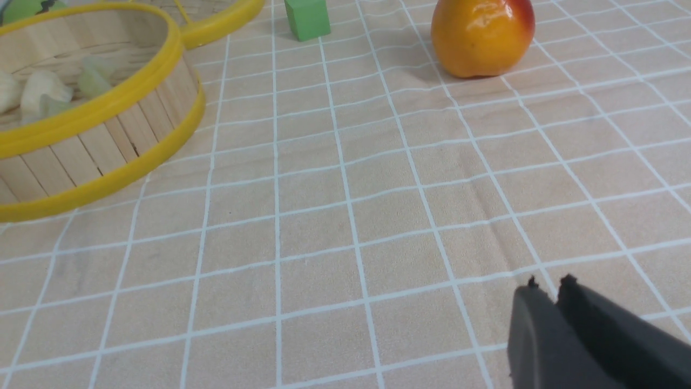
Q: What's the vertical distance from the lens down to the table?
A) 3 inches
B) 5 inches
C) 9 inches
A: C
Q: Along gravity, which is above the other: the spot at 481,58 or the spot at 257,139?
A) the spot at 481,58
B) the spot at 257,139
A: A
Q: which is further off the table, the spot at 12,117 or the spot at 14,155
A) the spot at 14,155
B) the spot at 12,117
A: A
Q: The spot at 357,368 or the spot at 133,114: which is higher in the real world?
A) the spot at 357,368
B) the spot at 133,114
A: B
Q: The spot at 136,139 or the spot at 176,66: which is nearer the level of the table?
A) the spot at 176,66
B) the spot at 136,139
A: B
